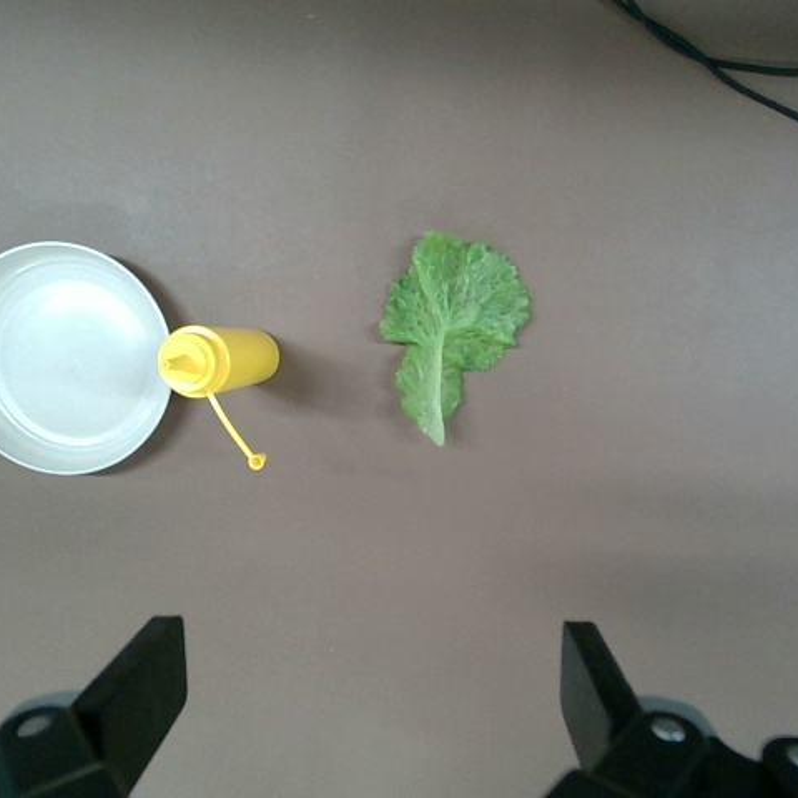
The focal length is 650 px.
Pointing the fingers straight at the green lettuce leaf calls for a shift of 5 cm right and 9 cm up.
Counting only the direction the gripper points, the yellow squeeze bottle is ahead of the jaw tips by 26 cm.
Viewed through the wrist-mounted camera, the yellow squeeze bottle is displaced vertically from the gripper's boresight by 6 cm up.
The along-axis distance from the fingertips to the green lettuce leaf works out to 38 cm.
The left-right offset of the yellow squeeze bottle with respect to the end effector is 13 cm left.
